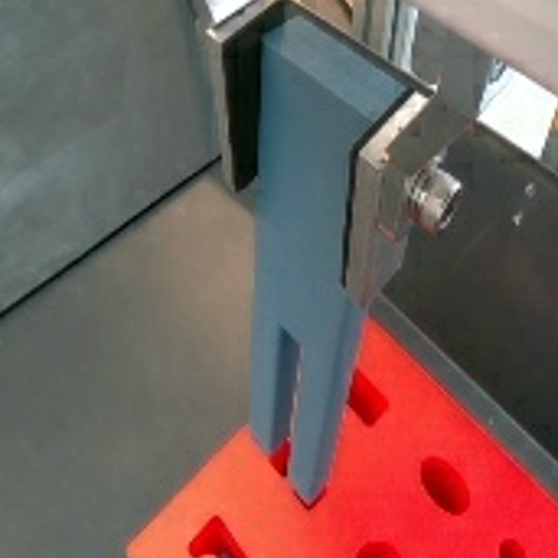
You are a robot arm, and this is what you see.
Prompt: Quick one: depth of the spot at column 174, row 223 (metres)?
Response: Looks like 0.552 m.

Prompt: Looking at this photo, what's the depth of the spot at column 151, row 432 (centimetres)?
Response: Approximately 42.3 cm.

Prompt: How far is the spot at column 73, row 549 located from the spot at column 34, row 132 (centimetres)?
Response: It comes to 31.4 cm.

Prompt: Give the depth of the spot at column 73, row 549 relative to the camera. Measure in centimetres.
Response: Roughly 37.3 cm.

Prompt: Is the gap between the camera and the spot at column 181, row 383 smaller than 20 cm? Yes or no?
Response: no

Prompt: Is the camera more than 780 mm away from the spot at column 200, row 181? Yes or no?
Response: no

